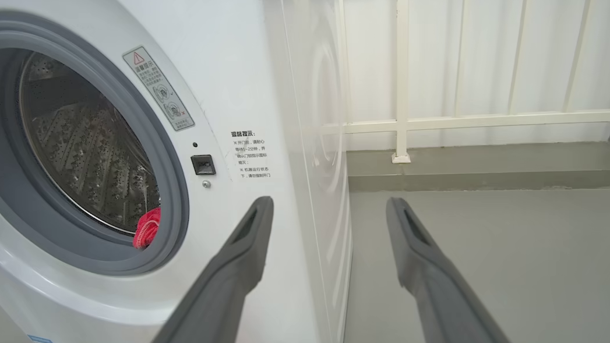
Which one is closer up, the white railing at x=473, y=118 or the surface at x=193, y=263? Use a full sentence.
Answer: Depth-wise, of the white railing at x=473, y=118 and the surface at x=193, y=263, the nearer is the surface at x=193, y=263.
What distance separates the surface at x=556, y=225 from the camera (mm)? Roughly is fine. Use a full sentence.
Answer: The estimated depth of the surface at x=556, y=225 from the camera is 823mm.
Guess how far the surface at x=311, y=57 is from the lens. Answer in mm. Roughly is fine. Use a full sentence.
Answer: The distance from the camera to the surface at x=311, y=57 is 362mm.
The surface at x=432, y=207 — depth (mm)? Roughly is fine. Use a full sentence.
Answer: The estimated depth of the surface at x=432, y=207 from the camera is 1016mm.
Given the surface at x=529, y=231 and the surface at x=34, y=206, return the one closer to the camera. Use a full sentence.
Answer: In the depth comparison of the surface at x=529, y=231 and the surface at x=34, y=206, the closer one is the surface at x=34, y=206.
